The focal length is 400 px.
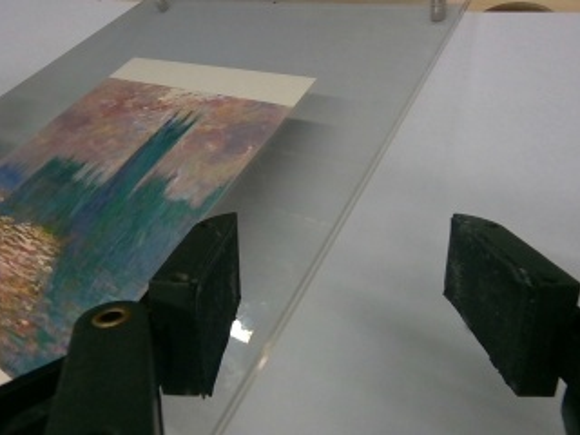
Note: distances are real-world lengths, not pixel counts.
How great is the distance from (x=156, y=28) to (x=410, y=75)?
217 millimetres

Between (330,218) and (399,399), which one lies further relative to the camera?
(330,218)

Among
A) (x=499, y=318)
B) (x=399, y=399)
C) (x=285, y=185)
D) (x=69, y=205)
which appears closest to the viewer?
(x=499, y=318)

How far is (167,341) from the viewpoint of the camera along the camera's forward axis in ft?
0.226

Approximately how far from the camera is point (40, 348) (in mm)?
120

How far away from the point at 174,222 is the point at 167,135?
56 millimetres

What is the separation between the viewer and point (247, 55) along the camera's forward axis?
25.7cm

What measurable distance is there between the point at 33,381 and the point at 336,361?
0.330 feet

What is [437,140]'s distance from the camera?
0.174m

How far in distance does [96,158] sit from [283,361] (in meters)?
0.121

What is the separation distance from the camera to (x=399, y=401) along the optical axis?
0.424 feet

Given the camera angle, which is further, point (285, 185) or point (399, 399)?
point (285, 185)

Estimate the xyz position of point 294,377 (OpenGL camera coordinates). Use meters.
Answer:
(0.002, -0.059, -0.144)

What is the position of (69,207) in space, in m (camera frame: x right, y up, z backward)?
(-0.088, 0.004, -0.162)

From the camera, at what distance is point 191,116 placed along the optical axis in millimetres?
185

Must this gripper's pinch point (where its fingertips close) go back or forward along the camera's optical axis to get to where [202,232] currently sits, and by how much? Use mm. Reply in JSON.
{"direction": "back", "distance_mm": 25}

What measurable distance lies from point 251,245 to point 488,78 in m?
0.136

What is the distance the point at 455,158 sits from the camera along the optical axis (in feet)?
0.545

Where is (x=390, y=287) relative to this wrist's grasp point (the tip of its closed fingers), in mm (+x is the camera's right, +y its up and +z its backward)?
(24, -20, -37)

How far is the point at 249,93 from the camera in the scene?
187 millimetres

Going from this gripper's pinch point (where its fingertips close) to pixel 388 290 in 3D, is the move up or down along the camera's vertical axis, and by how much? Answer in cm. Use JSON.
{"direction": "down", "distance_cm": 2.2}

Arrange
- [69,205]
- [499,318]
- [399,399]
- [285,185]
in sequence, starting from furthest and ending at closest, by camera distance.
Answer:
[285,185], [69,205], [399,399], [499,318]

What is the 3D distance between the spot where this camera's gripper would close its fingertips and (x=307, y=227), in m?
0.062

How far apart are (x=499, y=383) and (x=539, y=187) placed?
7.7 cm

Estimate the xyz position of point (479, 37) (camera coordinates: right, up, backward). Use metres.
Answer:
(0.097, 0.092, -0.195)

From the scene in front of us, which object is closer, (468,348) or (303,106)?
(468,348)

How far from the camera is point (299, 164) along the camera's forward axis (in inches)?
7.53
